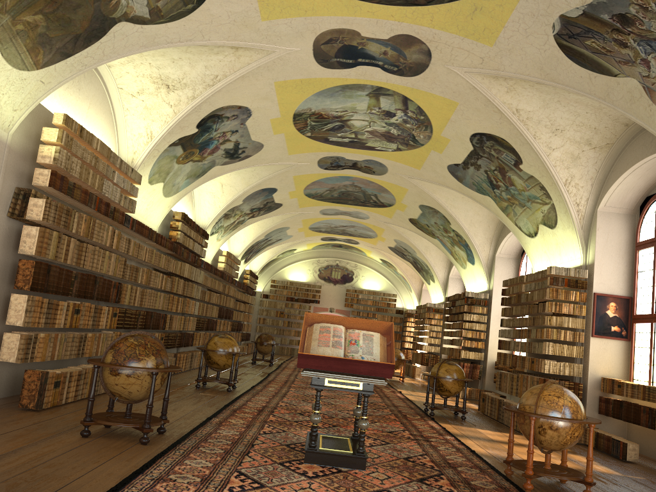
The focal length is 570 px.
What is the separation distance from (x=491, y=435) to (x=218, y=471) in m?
7.41

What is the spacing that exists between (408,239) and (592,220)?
49.0ft

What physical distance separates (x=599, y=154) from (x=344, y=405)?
8213 mm

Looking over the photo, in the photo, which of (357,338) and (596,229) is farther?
(596,229)

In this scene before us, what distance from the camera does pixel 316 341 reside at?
7452 millimetres

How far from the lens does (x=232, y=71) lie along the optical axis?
1207 cm

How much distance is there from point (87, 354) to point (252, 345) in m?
23.1

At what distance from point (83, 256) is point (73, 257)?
339mm

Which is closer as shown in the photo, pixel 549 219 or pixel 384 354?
pixel 384 354

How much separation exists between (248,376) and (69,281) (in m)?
9.68

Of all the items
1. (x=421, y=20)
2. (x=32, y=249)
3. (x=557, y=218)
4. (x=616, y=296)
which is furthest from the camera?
(x=557, y=218)

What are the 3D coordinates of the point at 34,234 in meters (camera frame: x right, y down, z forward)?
(-4.69, -0.36, 9.08)

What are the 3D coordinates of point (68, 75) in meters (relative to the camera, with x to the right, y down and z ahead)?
(-4.22, -2.96, 9.22)

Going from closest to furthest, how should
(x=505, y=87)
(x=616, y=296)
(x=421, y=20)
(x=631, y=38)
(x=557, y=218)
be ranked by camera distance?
(x=631, y=38) < (x=421, y=20) < (x=505, y=87) < (x=616, y=296) < (x=557, y=218)

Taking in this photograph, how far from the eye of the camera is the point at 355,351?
7371 mm

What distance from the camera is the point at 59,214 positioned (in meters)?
9.54

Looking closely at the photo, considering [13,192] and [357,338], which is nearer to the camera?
[357,338]

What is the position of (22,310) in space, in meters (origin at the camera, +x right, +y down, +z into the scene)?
(-4.80, 0.83, 8.92)

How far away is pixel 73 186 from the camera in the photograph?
32.7 ft

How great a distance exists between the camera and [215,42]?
10.7 metres

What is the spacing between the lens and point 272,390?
1536cm

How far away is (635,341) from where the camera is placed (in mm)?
12498

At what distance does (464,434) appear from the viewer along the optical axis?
11720mm
